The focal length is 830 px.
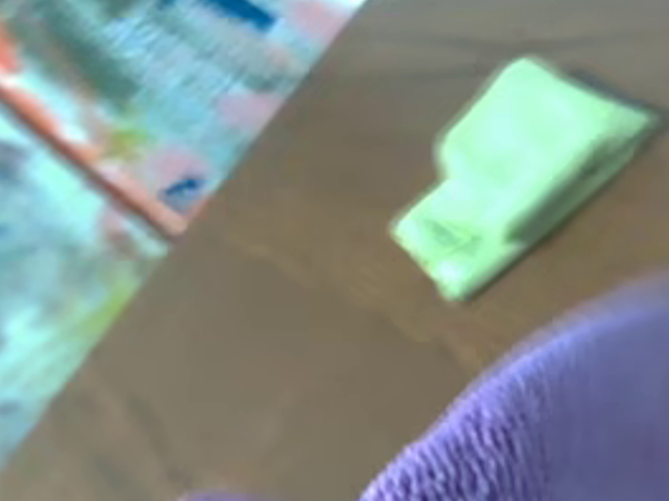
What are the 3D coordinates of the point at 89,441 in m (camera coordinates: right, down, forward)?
(-0.248, 0.194, 0.814)

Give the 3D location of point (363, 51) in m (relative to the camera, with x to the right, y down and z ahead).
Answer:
(0.031, -0.216, 0.919)

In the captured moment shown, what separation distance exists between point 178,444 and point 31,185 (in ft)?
1.87

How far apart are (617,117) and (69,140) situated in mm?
809

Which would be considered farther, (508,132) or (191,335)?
(191,335)

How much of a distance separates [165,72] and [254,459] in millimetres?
700

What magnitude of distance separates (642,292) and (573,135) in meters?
0.12

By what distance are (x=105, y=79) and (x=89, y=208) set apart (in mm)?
183

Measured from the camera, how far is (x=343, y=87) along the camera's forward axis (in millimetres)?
903

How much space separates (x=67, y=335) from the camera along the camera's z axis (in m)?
1.21

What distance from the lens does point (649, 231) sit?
0.51 m

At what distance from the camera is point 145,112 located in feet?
3.84

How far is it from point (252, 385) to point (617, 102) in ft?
1.18

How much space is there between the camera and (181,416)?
73.2 centimetres

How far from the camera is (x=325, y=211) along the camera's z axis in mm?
774

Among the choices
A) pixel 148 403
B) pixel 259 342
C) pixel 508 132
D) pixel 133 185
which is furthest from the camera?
pixel 133 185

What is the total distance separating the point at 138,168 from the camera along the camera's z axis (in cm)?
119.0

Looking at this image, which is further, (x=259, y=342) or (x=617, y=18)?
(x=259, y=342)

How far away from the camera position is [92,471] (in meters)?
0.78

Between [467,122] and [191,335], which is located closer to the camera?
[467,122]

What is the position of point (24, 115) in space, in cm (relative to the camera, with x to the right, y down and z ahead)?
(-41.7, -18.1, 110.1)

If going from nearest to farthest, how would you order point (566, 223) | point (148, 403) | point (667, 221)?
point (667, 221)
point (566, 223)
point (148, 403)

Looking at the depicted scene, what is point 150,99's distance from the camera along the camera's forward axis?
3.838 feet
